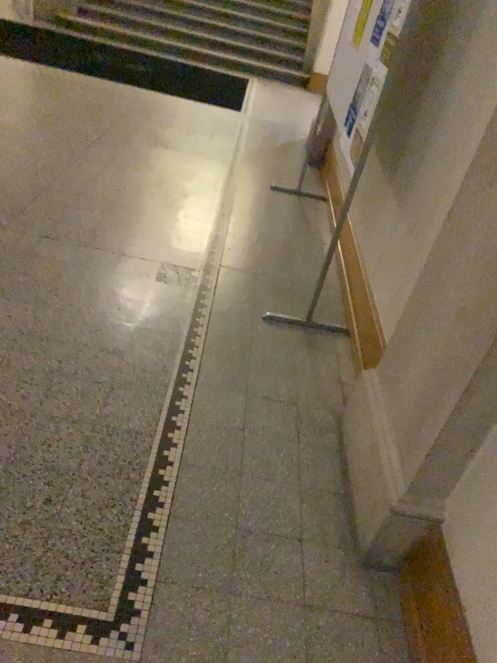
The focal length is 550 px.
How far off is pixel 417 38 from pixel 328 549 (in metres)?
2.33

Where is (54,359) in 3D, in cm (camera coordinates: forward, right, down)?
(203, -72, 13)

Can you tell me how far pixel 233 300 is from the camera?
8.65ft

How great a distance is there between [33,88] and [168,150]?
5.56 ft

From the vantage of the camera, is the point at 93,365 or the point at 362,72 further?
the point at 362,72

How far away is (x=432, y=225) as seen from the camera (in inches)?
77.5

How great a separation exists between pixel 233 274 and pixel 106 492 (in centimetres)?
149

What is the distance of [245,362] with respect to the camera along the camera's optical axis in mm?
2258

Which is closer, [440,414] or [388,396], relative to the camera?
[440,414]

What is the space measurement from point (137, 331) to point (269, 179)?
236cm

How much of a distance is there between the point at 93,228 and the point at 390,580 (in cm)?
223

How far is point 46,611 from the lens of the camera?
4.25ft

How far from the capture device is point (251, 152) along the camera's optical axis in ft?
15.4

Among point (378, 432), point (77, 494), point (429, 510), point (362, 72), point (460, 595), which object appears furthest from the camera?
point (362, 72)

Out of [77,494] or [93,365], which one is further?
[93,365]

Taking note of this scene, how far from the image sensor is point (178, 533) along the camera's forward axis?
1546 millimetres

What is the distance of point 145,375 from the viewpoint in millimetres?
2059

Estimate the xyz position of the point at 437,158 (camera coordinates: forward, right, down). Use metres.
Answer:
(2.09, 0.72, -0.64)

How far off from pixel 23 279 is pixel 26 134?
6.38 ft

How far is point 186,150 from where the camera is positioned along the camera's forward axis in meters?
4.34

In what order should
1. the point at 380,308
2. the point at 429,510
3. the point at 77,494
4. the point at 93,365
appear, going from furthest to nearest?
the point at 380,308
the point at 93,365
the point at 77,494
the point at 429,510

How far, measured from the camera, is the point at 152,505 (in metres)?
1.60

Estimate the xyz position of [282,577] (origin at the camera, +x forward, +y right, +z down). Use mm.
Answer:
(1500, 95, 693)
